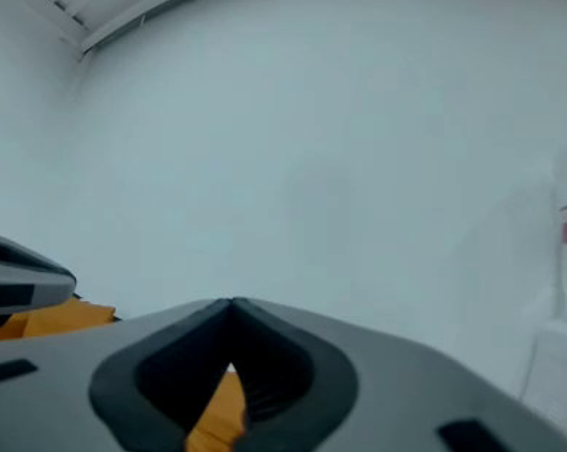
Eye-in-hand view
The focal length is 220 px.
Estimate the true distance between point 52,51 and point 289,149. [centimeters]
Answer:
228.5 cm
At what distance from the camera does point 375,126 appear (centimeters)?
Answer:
67.3 cm
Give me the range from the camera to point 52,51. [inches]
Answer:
33.5 in
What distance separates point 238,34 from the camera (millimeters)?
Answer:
834 mm
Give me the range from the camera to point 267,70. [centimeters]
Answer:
77.6 cm
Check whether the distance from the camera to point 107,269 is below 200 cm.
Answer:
yes
